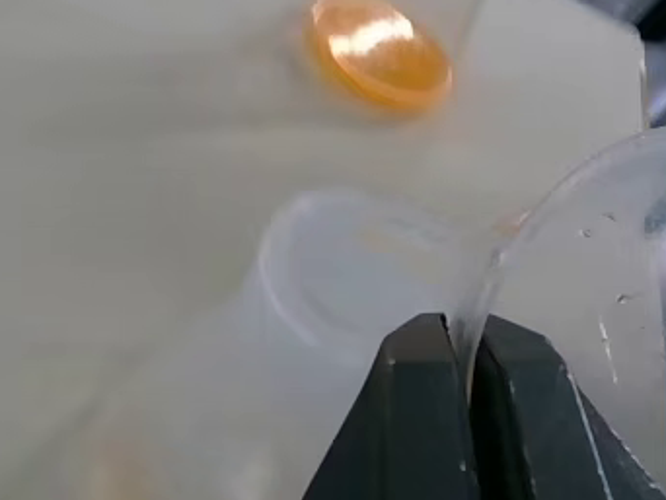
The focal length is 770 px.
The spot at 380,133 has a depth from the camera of 17 inches.
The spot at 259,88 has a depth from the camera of 16 inches.
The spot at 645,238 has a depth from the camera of 5 inches.
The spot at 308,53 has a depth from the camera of 17 inches.
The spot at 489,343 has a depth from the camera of 3 inches.
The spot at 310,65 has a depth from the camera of 17 inches.
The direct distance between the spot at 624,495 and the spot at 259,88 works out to 14 inches.
